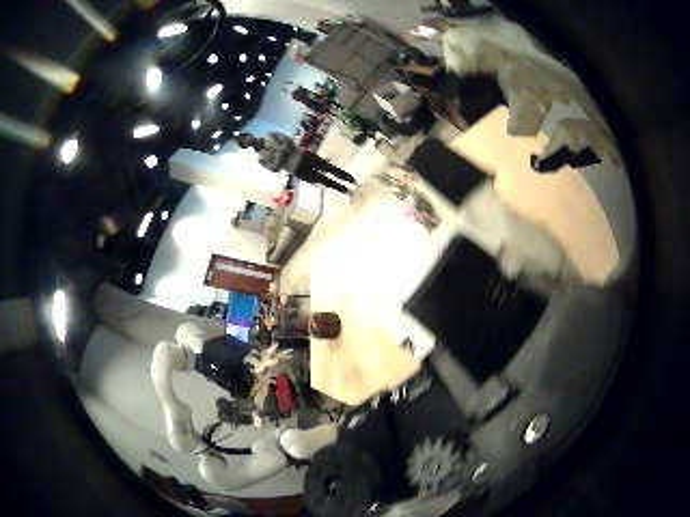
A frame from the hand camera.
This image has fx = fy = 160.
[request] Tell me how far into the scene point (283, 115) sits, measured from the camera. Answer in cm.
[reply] Point (283, 115) is at a depth of 498 centimetres.
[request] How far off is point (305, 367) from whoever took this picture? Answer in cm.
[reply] Measured from the camera, point (305, 367) is 217 centimetres away.
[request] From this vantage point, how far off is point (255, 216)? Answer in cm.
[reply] In this image, the depth of point (255, 216) is roughly 425 centimetres.
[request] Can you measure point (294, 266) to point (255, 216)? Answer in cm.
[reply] The direct distance between point (294, 266) and point (255, 216) works out to 197 centimetres.
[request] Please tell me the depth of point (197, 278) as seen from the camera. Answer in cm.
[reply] Measured from the camera, point (197, 278) is 309 centimetres away.
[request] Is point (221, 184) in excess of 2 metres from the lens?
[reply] Yes
